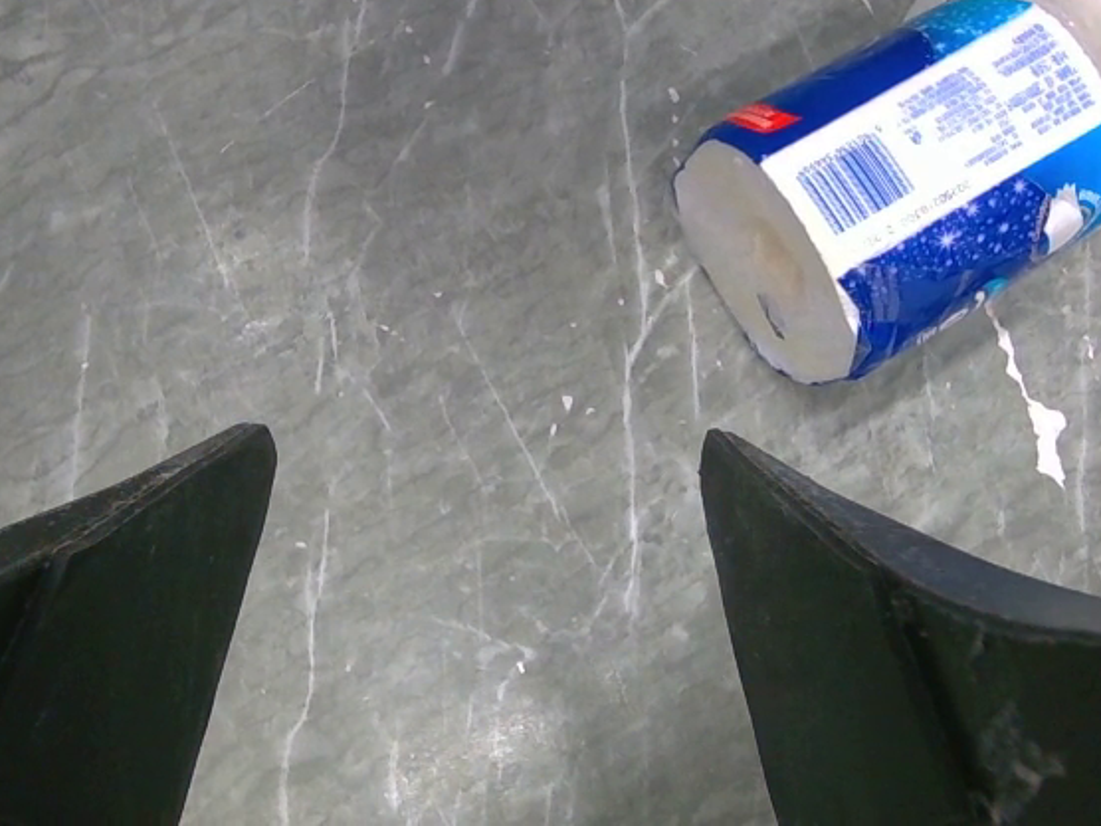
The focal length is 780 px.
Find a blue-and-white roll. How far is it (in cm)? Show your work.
Location: (862, 203)
Edges: (837, 62), (978, 301)
Size in pixels = √((978 - 837)² + (301 - 62)²) = 277 px
Real size ≈ 9.2 cm
Distance = focal length × real size / size in pixels = 780 × 9.2 / 277 = 25.9 cm
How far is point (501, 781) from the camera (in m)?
0.32
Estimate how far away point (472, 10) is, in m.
0.34
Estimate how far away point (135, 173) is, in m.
0.33
